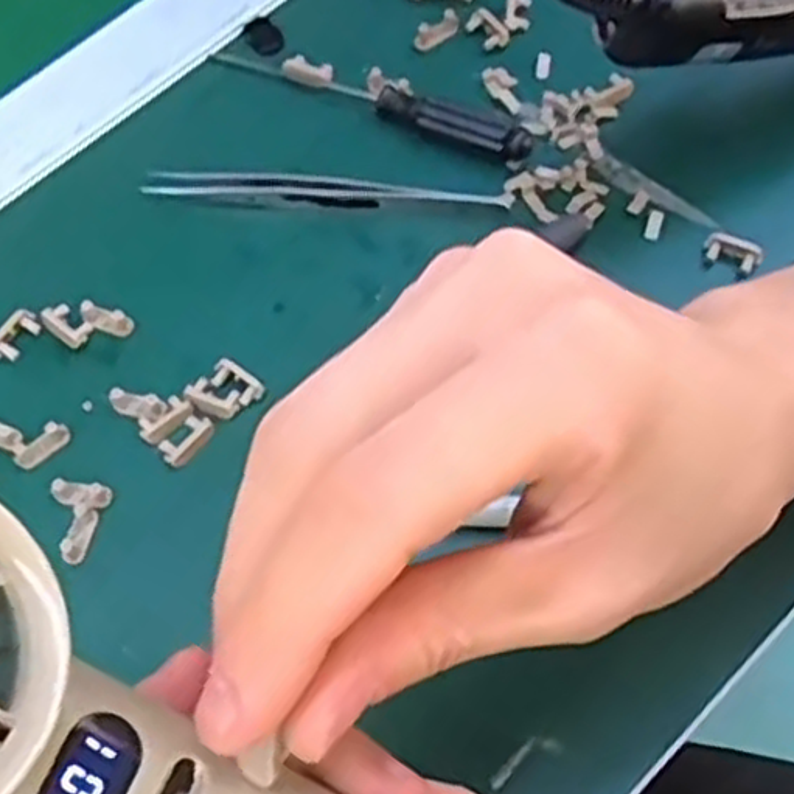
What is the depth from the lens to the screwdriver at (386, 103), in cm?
38.8
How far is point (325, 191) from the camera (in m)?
0.365
